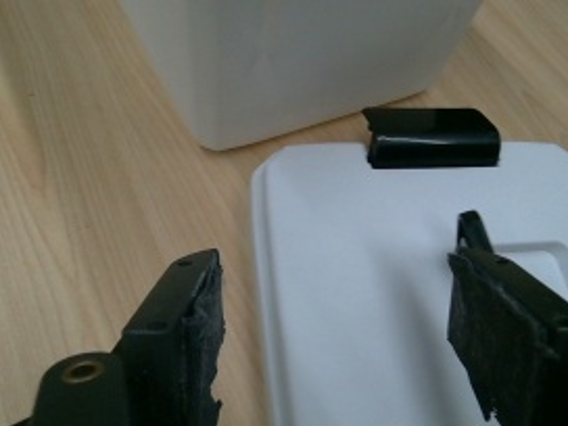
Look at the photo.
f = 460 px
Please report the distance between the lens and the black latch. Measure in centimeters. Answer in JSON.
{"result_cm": 21.5}
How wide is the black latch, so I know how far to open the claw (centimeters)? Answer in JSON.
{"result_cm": 3.0}
